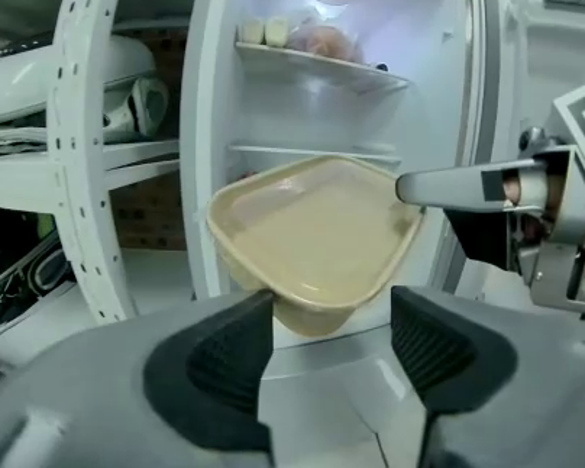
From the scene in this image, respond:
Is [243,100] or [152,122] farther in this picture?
[243,100]

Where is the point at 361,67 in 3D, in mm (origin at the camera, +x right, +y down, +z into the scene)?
(136, -352, 361)

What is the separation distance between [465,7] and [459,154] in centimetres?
30.5

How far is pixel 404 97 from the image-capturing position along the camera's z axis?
1.374 feet

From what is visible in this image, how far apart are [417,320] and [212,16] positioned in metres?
0.356

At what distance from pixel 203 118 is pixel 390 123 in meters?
0.471

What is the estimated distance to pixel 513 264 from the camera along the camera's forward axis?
13.2 cm

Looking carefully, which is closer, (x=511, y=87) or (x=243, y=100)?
(x=511, y=87)

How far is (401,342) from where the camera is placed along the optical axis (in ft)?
0.287

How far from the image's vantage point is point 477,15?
6.89 inches

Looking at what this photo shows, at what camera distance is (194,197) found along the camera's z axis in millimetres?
289

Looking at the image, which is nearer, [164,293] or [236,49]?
[236,49]

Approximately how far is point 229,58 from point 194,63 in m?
0.121

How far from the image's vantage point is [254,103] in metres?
0.604

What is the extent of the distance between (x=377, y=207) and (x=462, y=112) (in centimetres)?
34.4

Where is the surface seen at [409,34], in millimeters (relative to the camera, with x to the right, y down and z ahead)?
(270, -484, 342)

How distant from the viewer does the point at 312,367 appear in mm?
392

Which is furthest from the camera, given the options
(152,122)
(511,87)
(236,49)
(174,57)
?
(174,57)

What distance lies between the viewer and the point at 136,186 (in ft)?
2.509

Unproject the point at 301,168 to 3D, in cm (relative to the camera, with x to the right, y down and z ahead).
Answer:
(0.6, -4.9, 16.2)

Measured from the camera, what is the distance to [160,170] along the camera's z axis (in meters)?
0.310

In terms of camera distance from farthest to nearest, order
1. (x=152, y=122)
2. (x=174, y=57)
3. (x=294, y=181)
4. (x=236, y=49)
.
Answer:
(x=174, y=57) → (x=152, y=122) → (x=236, y=49) → (x=294, y=181)

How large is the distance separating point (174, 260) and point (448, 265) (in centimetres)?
86.1
